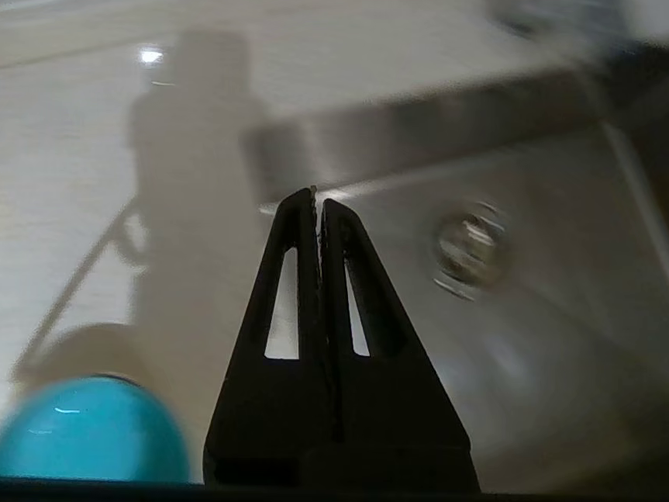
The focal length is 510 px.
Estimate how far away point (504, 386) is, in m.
0.589
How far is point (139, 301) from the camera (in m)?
0.356
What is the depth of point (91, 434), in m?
0.321
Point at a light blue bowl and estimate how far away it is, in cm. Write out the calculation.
Position in the image: (92, 431)
Endpoints: (4, 424), (178, 431)
Size in pixels = sqrt((178 - 4)**2 + (431 - 424)**2) = 174 px
Physical size ~ 10.5 cm
Depth = focal length * physical size / size in pixels = 510 * 10.5 / 174 = 30.8 cm
